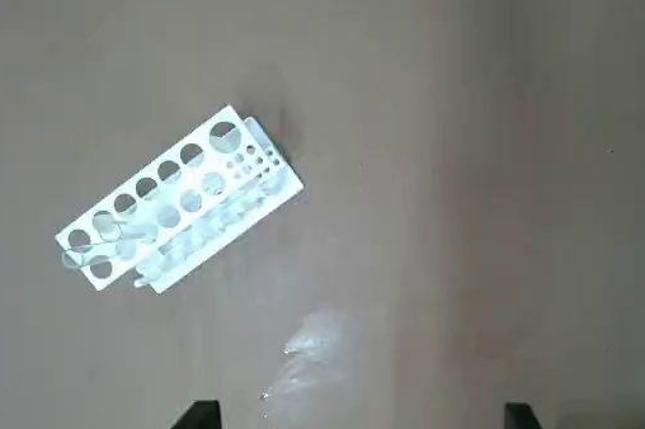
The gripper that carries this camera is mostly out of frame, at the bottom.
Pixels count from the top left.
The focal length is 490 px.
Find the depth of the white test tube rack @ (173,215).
It's 486 millimetres away.

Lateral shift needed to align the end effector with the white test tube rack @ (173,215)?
Around 214 millimetres left.

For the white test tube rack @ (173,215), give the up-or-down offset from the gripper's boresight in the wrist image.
45 millimetres up in the wrist view.

